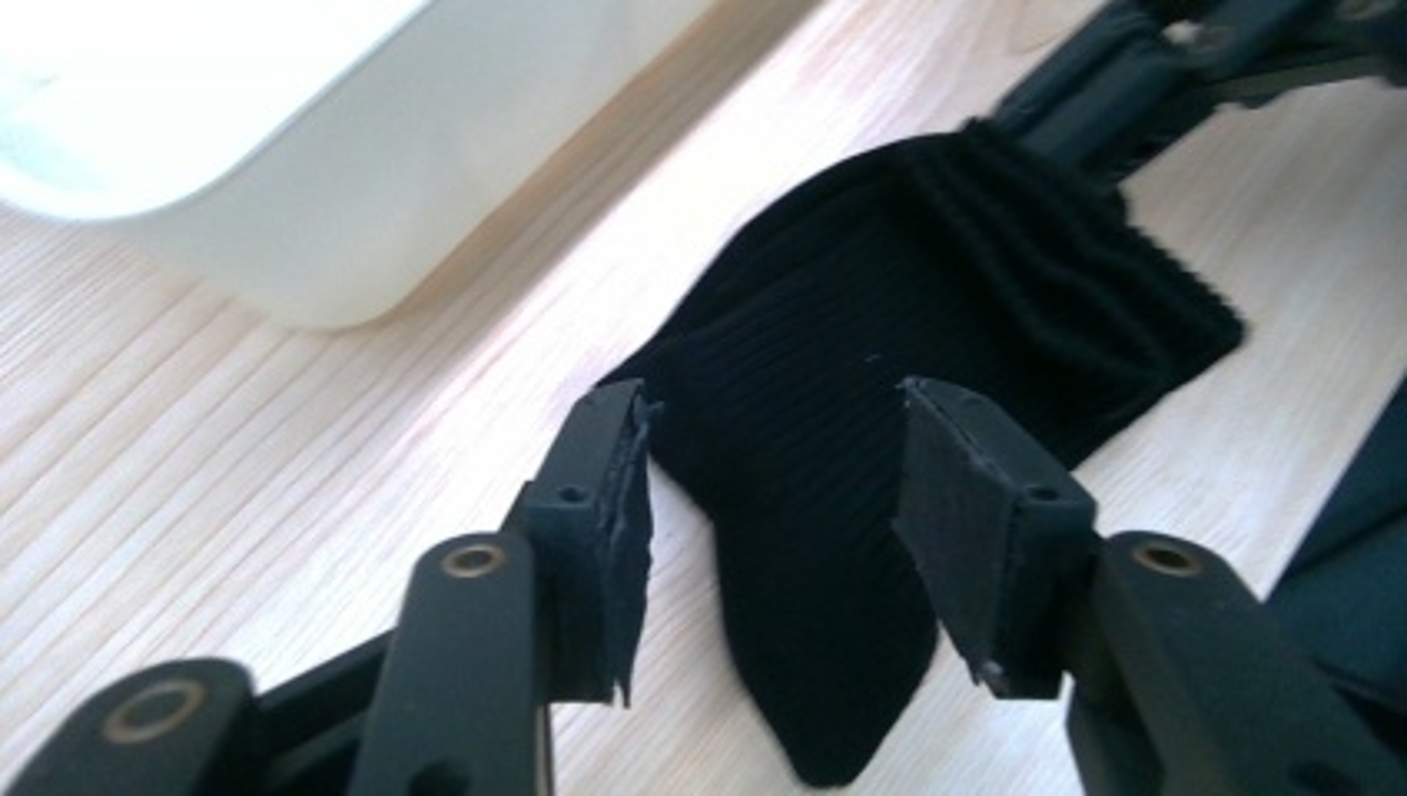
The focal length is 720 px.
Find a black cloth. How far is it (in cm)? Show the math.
Location: (944, 266)
Edges: (721, 588), (1078, 182)
Size in the image = √((1078 - 721)² + (588 - 182)²) = 541 px
Physical size ≈ 12.0 cm
Depth = focal length × physical size / size in the image = 720 × 12.0 / 541 = 16.0 cm
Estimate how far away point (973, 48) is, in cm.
21.1
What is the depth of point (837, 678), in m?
0.157
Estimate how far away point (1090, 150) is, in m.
0.150
